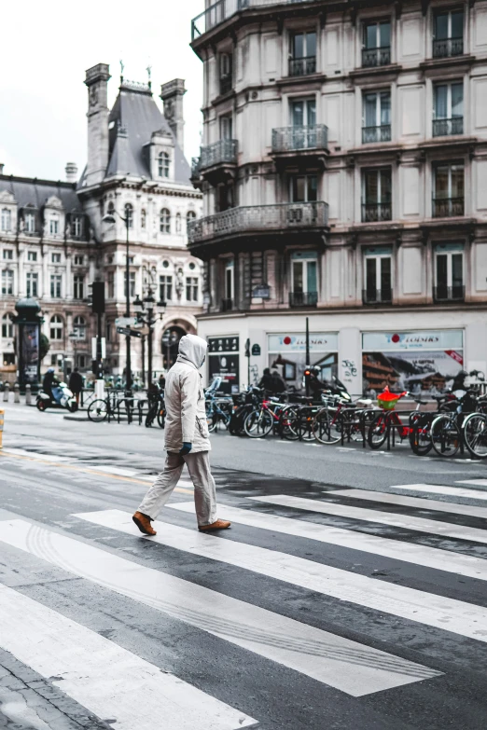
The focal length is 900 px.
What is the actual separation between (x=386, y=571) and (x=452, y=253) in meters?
26.5

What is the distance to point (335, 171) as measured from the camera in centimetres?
3297

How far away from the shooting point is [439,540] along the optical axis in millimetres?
7457

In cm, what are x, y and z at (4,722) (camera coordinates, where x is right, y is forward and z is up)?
(-99, 371, -148)

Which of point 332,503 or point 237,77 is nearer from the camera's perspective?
point 332,503

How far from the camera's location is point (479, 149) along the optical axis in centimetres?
3089

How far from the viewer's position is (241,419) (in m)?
20.9

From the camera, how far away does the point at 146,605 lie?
545 centimetres

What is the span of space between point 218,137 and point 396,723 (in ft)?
114

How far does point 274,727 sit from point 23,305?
43297 mm

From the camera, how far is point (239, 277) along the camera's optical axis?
34719mm

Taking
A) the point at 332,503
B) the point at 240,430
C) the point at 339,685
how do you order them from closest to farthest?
the point at 339,685 → the point at 332,503 → the point at 240,430

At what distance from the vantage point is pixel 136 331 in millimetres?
28891

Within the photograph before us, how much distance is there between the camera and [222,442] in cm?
1917

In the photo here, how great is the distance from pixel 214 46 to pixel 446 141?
439 inches

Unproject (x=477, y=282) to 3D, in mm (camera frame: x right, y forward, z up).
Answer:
(8079, 31047, 2838)

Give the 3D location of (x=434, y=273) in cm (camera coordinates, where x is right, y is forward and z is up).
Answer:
(674, 3172, 323)

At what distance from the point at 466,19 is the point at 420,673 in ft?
102

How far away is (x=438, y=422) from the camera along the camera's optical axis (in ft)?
50.6

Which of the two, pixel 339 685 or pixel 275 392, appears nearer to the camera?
pixel 339 685

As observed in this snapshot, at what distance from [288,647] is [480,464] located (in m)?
10.2

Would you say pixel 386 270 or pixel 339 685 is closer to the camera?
pixel 339 685

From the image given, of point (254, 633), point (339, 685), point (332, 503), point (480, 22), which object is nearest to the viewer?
point (339, 685)
